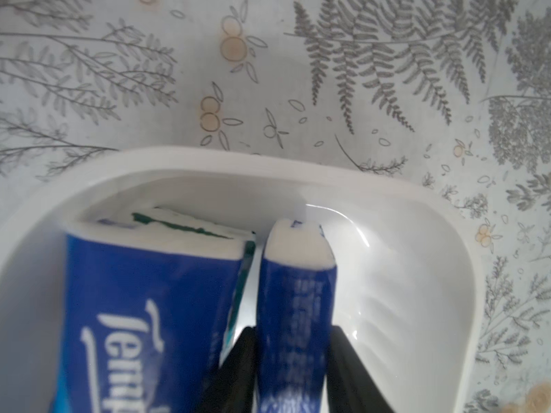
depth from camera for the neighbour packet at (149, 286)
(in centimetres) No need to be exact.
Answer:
~7 centimetres
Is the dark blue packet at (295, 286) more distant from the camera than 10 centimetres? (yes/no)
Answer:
no
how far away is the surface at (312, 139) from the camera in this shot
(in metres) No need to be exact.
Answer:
~0.13 metres
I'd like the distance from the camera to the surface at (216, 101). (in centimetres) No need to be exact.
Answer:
~12 centimetres
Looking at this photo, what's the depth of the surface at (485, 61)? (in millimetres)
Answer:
~146 millimetres
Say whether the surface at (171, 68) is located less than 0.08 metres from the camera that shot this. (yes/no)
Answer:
no
